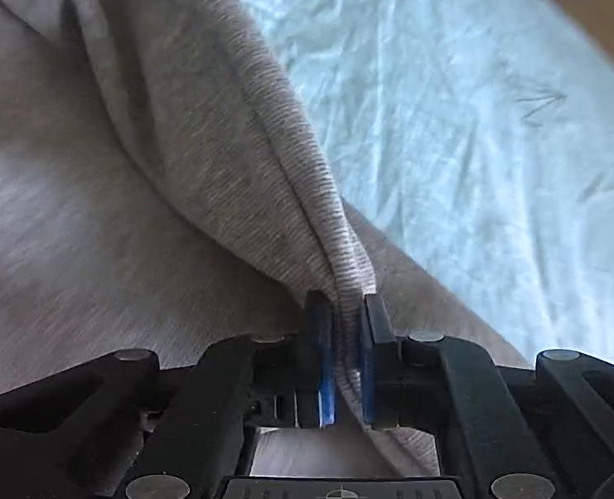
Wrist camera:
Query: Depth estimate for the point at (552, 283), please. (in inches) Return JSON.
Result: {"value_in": 11.8}
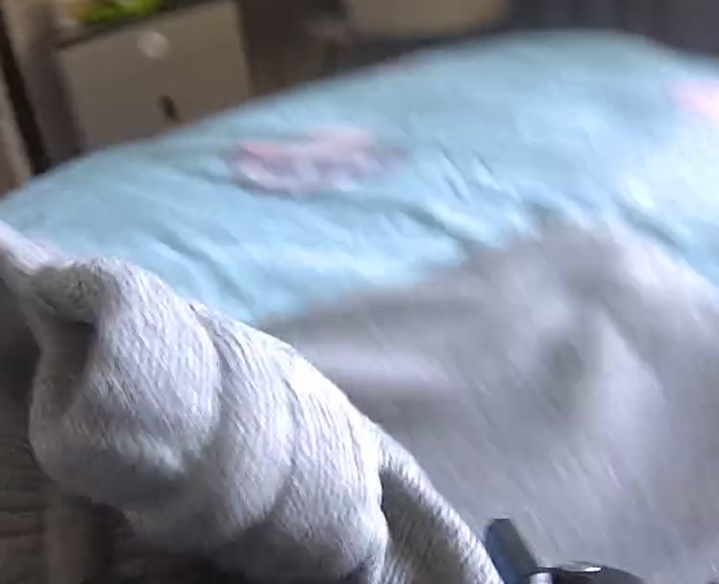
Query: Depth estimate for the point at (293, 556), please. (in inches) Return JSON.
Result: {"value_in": 3.3}
